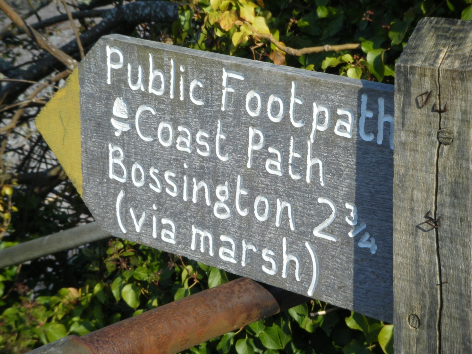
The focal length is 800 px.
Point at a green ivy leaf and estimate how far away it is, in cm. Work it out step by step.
Location: (376, 63)
Opposite edges: (374, 49), (379, 81)
Apparent size = √((379 − 374)² + (81 − 49)²) = 32 px
Actual size ≈ 4.6 cm
Depth = focal length × actual size ÷ apparent size = 800 × 4.6 ÷ 32 = 115.0 cm
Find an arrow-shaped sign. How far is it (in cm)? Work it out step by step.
Location: (234, 165)
Opposite edges: (56, 94), (390, 227)
Apparent size = √((390 − 56)² + (227 − 94)²) = 360 px
Actual size ≈ 41.6 cm
Depth = focal length × actual size ÷ apparent size = 800 × 41.6 ÷ 360 = 92.4 cm
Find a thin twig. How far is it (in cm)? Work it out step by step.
Location: (303, 49)
Opposite edges: (253, 35), (359, 47)
Apparent size = √((359 − 253)² + (47 − 35)²) = 107 px
Actual size ≈ 16.2 cm
Depth = focal length × actual size ÷ apparent size = 800 × 16.2 ÷ 107 = 121.1 cm
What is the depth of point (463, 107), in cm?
74.9
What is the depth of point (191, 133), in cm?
95.4
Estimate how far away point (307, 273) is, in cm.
90.1
